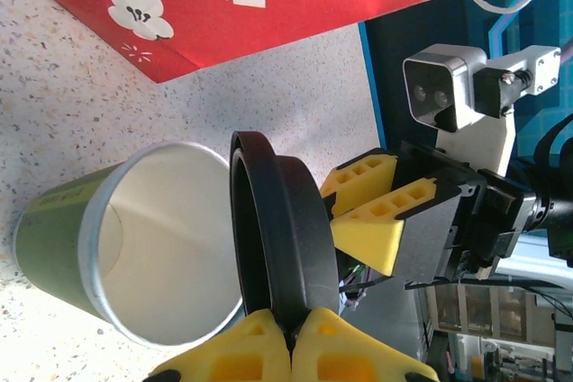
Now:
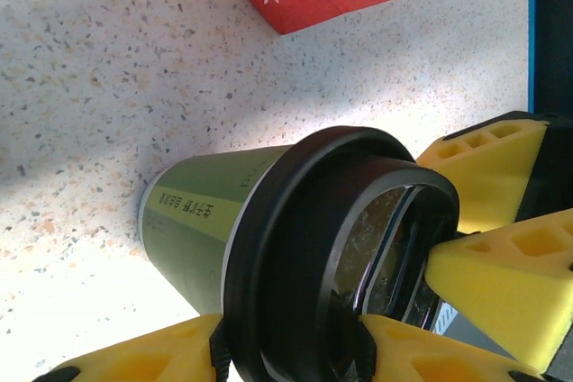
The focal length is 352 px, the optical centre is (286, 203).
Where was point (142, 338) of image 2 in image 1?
on the gripper
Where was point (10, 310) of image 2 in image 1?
out of view
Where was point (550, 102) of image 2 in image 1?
[395, 132]
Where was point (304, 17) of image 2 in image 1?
[156, 56]
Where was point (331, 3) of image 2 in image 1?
[173, 45]
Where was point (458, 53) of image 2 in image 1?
[308, 91]
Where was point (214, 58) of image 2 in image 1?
[80, 87]
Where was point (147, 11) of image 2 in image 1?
[10, 46]
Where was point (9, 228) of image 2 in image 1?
out of view
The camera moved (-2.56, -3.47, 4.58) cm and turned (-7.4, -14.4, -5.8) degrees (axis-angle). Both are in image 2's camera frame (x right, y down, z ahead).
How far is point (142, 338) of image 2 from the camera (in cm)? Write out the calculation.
In image 1: it moves with the camera, so can't triangulate
Depth by eye: about 7.5 cm
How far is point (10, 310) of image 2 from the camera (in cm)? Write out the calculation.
In image 1: out of view, so can't triangulate
Depth by eye: about 14.0 cm
